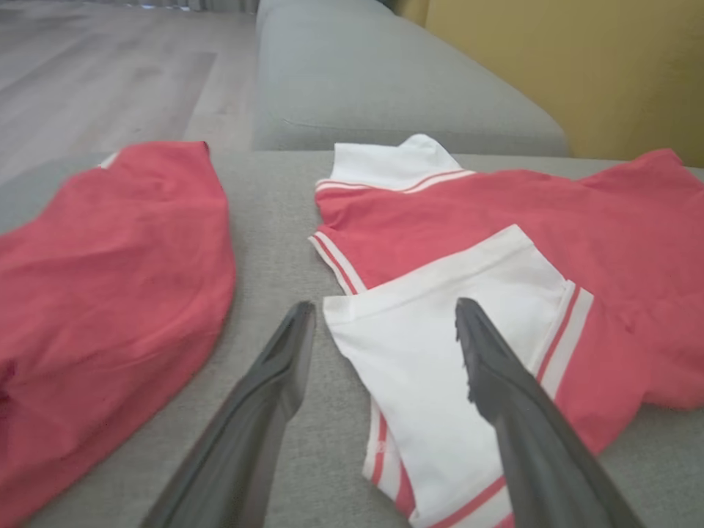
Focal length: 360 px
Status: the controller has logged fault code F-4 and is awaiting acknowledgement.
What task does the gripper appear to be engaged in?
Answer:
Handling or folding laundry
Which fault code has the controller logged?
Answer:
The controller has logged fault code F-4.
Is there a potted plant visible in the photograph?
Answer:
No, there is no potted plant visible in the photograph.
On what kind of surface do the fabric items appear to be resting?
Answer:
A grey upholstered sofa
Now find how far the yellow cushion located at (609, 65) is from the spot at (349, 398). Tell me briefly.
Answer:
Roughly 74.7 cm.
